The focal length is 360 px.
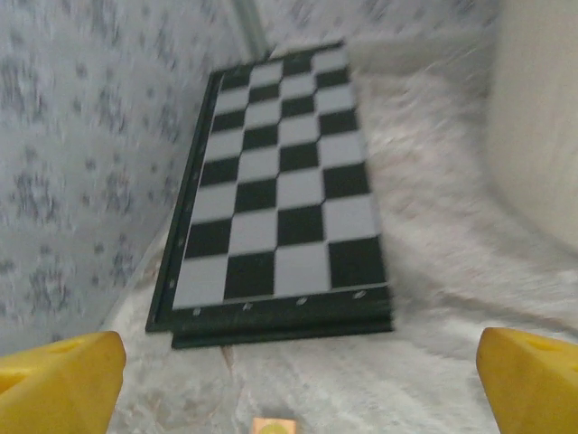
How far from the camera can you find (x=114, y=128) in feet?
1.20

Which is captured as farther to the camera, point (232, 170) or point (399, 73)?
point (399, 73)

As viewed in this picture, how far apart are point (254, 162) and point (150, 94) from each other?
0.545 ft

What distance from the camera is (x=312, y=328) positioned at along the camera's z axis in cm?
26.3

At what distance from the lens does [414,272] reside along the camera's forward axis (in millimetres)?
282

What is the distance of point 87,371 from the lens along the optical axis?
7.9 centimetres

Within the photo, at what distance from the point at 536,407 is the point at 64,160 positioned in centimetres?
37.1

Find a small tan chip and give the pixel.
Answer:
(274, 425)

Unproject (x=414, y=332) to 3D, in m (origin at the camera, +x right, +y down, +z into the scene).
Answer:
(0.087, 0.083, 0.256)

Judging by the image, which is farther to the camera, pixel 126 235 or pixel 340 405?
pixel 126 235

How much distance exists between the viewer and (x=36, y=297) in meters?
0.31

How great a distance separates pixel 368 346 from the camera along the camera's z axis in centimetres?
25.7

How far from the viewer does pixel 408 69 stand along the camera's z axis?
0.45m

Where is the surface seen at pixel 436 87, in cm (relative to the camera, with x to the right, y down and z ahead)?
(16.7, -15.2, 41.2)

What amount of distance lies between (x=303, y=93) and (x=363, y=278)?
23.8 cm

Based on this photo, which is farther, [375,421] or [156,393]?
[156,393]

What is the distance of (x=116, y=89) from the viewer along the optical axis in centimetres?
36.2

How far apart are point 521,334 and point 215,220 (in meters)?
0.26
